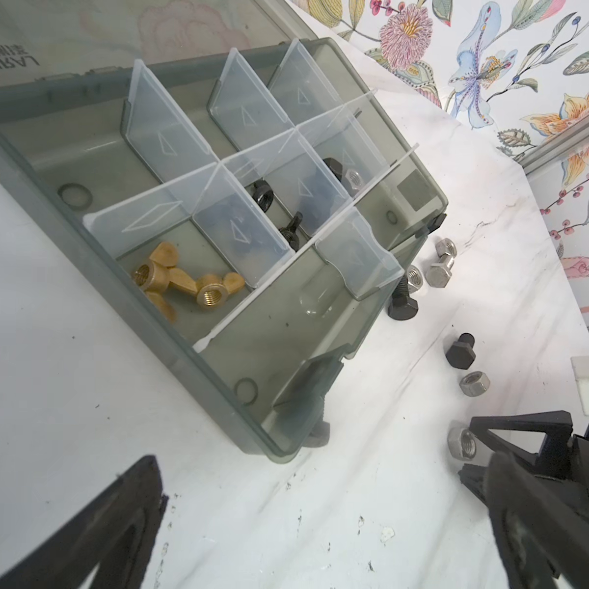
Depth-wise, along the approach, the black bolt seen at (459, 354) lies in front of the fingers by 20.0 cm.
The range from the camera to the grey organizer box seen at (164, 136) is 19.1 cm.
Lining up the fingers on the grey organizer box seen at (164, 136) means moving them 9.0 cm to the left and 7.4 cm up.
The horizontal offset in the image from the tool tip to the black bolt seen at (459, 354) is 13.5 cm to the right.
